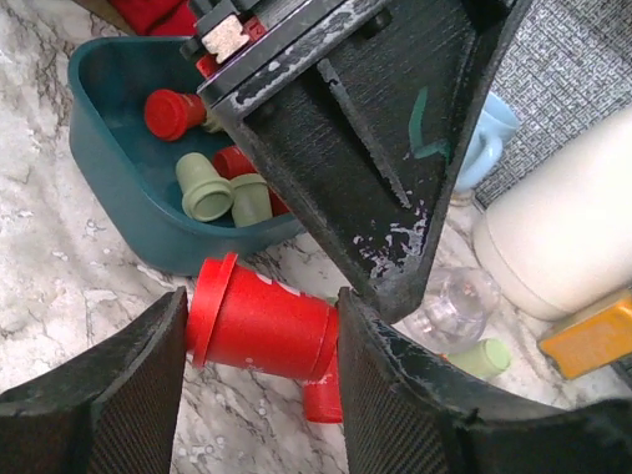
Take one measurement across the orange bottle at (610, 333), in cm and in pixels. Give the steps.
Real size ≈ 4.5 cm
Opposite edges: (597, 304), (621, 357)
Size in the image = √((621 - 597)² + (357 - 304)²) = 58 px
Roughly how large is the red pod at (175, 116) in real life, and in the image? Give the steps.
Real size ≈ 4.2 cm
Opposite edges: (145, 111), (202, 121)
Size in the image = √((202 - 145)² + (121 - 111)²) = 58 px
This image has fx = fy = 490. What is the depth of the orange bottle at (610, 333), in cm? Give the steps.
Distance = focal length · real size / size in the image = 490 · 4.5 / 58 = 38.0 cm
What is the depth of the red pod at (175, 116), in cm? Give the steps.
Distance = focal length · real size / size in the image = 490 · 4.2 / 58 = 35.5 cm
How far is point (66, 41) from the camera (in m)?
0.39
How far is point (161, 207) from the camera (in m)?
0.25
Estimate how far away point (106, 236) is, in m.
0.30
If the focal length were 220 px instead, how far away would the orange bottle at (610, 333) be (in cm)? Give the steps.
Distance = focal length · real size / size in the image = 220 · 4.5 / 58 = 17.1 cm
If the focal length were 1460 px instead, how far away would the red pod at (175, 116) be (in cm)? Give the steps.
Distance = focal length · real size / size in the image = 1460 · 4.2 / 58 = 105.7 cm
